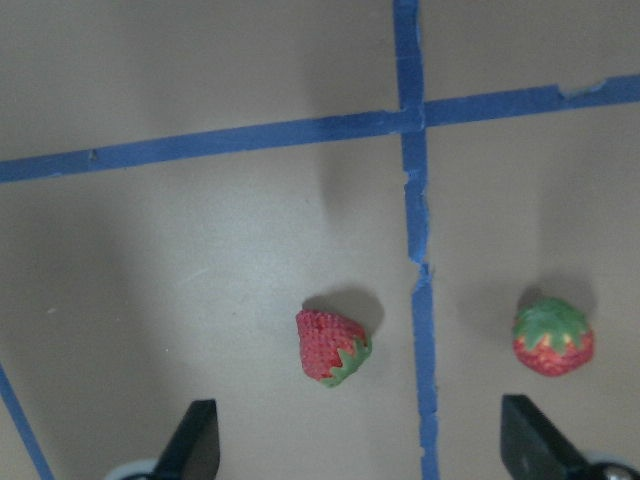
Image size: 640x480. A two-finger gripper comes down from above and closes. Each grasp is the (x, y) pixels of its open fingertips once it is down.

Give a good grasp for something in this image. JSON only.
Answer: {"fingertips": [[485, 350], [603, 295]]}

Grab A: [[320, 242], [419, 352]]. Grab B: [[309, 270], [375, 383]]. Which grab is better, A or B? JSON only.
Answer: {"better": "B", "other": "misses"}

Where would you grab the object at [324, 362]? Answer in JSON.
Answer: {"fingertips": [[273, 323], [392, 344]]}

